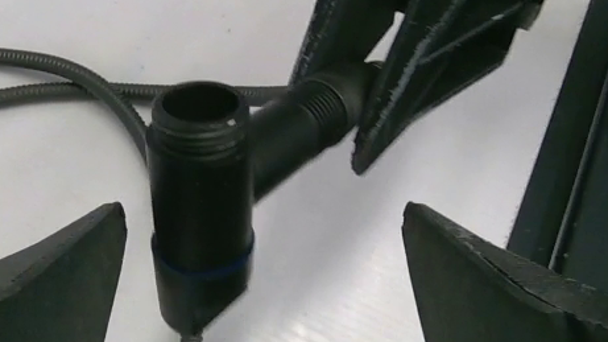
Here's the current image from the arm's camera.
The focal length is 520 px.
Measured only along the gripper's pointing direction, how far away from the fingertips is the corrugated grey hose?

19.9 centimeters.

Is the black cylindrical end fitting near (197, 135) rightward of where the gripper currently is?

No.

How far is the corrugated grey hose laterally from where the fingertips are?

13.3 centimeters left.

